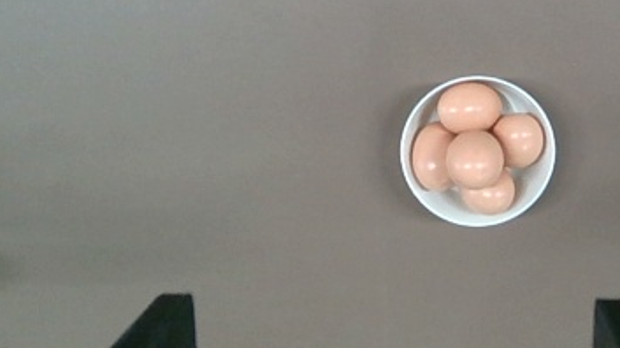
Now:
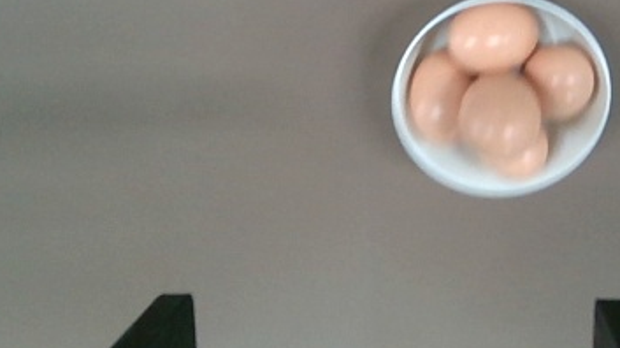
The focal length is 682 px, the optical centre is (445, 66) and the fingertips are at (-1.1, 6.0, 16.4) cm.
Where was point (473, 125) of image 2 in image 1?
[455, 167]
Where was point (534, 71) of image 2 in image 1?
[499, 130]
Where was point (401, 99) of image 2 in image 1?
[406, 158]
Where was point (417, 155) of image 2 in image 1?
[417, 198]
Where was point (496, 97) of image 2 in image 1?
[470, 144]
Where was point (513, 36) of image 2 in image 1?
[484, 106]
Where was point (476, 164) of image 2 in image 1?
[462, 202]
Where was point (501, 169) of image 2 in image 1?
[479, 203]
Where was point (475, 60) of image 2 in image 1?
[456, 123]
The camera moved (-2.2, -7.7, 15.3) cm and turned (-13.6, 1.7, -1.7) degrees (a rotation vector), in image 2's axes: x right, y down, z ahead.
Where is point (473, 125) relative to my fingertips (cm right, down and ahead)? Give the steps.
Match in image 1: (455, 167)
Lens distortion: small
Corrected for the turn = (455, 167) rotated by (13.6, -1.7, 1.7) degrees = (434, 4)
Shift in y = 4 - 125 = -121 px
Pixels from centre = 4 - 66 = -62 px
Depth = (focal length · move down - pixels from centre · move ahead) / shift = (682 · (-7.7) - (-62) · 15.3) / (-121) = (-5251.4 - (-948.6)) / (-121) = -4302.8 / (-121) = 35.6 cm
Right of the camera = (x - centre x) · depth / focal length = (473 - 445) · 35.6 / 682 = 1.5 cm
Down from the camera = (y - centre y) · depth / focal length = (125 - 66) · 35.6 / 682 = 3.1 cm
Offset = (right, down, depth) - fingertips = (1.5, 3.1, 35.6) - (-1.1, 6.0, 16.4) = (2.6, -2.9, 19.2) cm
Between the fingers? no
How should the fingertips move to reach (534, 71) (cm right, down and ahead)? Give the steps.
Match in image 1: (499, 130)
Lens distortion: small
Corrected for the turn = (499, 130) rotated by (13.6, -1.7, 1.7) degrees = (479, -31)
Shift in y = -31 - 71 = -102 px
Pixels from centre = -31 - 66 = -97 px
Depth = (focal length · move down - pixels from centre · move ahead) / shift = (682 · (-7.7) - (-97) · 15.3) / (-102) = (-5251.4 - (-1484.1)) / (-102) = -3767.3 / (-102) = 36.9 cm
Right of the camera = (x - centre x) · depth / focal length = (534 - 445) · 36.9 / 682 = 4.8 cm
Down from the camera = (y - centre y) · depth / focal length = (71 - 66) · 36.9 / 682 = 0.3 cm
Offset = (right, down, depth) - fingertips = (4.8, 0.3, 36.9) - (-1.1, 6.0, 16.4) = (5.9, -5.7, 20.5) cm
Between the fingers? no
